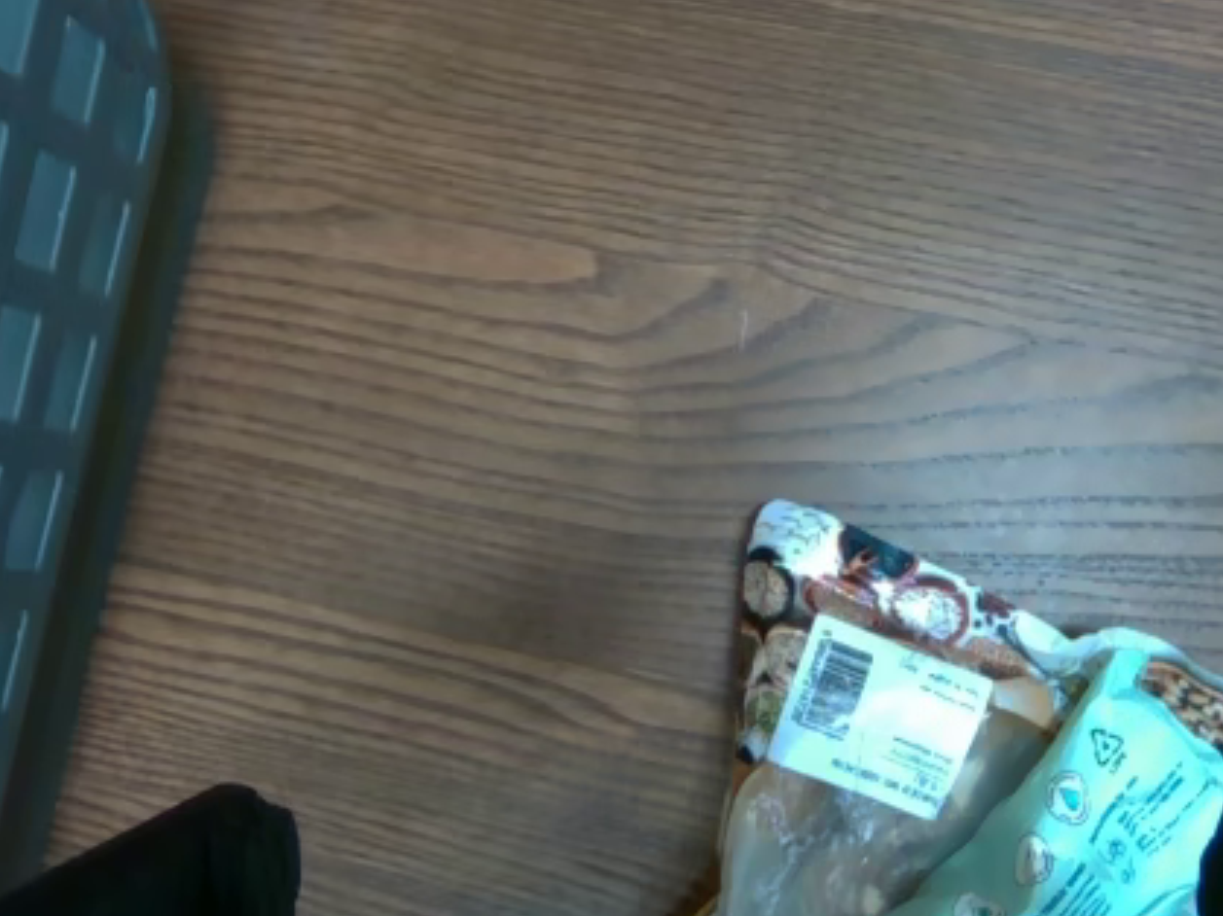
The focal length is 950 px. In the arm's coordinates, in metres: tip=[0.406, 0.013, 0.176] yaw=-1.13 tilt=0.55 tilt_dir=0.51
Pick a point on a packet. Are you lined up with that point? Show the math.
Packet: at (1055, 838)
Spot straight below the gripper: (756, 692)
Gap right in the picture ~ 0.071 m
Gap up in the picture ~ -0.031 m
Picture right, in the arm's axes = (cos(yaw), sin(yaw)) = (cos(-1.13), sin(-1.13)) = (0.427, -0.904)
Picture up, in the arm's axes = (-sin(yaw), cos(yaw)) = (0.904, 0.427)
Move = gap right * picture right + gap up * picture up = 0.071 * (0.427, -0.904) + (-0.031) * (0.904, 0.427) = (0.002, -0.077) m
Goal = tip + move = (0.406, 0.013) + (0.002, -0.077) = (0.408, -0.064) m
Length of the move = sqrt(0.002**2 + (-0.077)**2) = 0.077 m
Lined up (within 0.02 m)? 0.077 >= 0.02, so no
